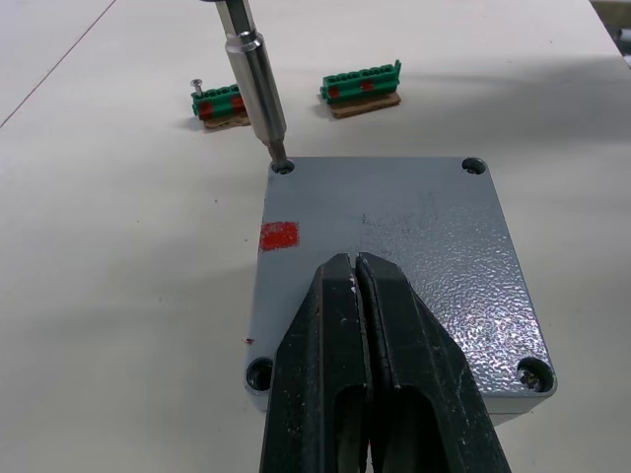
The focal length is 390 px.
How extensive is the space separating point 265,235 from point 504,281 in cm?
6.5

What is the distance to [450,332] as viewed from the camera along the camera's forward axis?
0.300ft

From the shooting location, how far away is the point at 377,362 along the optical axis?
6.4cm

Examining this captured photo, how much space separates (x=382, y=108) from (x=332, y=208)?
0.392 feet

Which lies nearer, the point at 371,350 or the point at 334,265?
the point at 371,350

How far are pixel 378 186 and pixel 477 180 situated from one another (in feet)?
0.103

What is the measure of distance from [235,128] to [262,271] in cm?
12.4

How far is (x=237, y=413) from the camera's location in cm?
11.4

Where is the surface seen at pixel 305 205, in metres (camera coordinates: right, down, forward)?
(-0.003, -0.009, 0.115)

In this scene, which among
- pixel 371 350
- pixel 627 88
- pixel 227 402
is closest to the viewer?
pixel 371 350

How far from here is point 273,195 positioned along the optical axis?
0.116m

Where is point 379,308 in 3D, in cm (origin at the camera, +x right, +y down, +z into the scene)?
(1.2, 1.4, 7.5)

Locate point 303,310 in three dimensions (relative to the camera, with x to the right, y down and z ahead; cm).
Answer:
(-0.3, 1.5, 7.9)

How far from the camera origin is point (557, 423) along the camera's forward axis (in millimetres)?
109

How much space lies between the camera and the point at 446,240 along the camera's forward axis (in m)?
0.108

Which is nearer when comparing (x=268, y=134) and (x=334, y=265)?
(x=334, y=265)

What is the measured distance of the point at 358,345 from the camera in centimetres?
6.5

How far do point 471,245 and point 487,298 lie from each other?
16 mm

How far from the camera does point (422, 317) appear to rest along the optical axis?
7.6cm

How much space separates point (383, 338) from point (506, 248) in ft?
0.192

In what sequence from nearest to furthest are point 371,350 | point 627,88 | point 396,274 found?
point 371,350 < point 396,274 < point 627,88

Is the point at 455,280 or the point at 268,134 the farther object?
the point at 268,134

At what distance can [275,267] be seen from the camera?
10.4 cm
